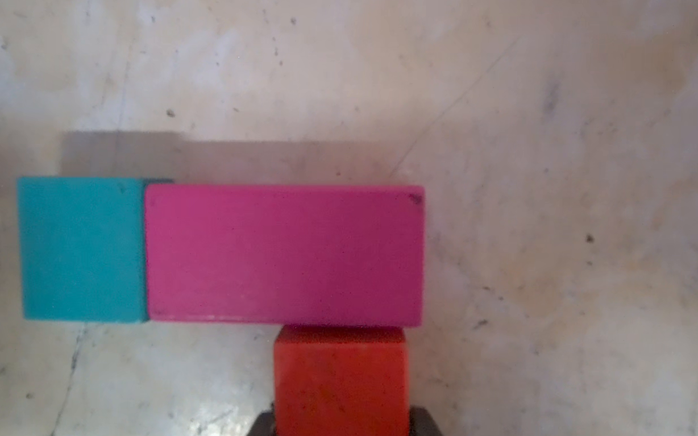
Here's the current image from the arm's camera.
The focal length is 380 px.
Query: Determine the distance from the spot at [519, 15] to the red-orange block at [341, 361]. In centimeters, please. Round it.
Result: Around 8 cm, point to point.
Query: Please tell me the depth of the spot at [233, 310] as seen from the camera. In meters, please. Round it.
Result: Estimated at 0.08 m.
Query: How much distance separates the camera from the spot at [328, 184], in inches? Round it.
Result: 4 in.
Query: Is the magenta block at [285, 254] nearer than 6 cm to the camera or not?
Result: No.
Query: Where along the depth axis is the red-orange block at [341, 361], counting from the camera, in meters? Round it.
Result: Around 0.08 m.
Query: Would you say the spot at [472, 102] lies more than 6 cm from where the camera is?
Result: Yes.
